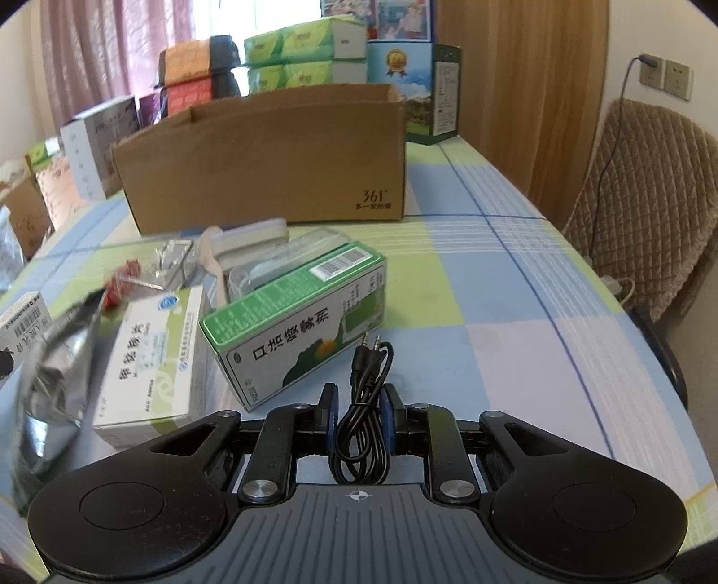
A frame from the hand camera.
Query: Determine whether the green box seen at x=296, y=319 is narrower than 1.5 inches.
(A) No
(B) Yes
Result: (A)
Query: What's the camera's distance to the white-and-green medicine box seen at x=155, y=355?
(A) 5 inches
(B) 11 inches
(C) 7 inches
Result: (C)
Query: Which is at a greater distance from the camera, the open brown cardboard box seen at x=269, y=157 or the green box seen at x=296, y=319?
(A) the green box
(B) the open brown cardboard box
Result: (B)
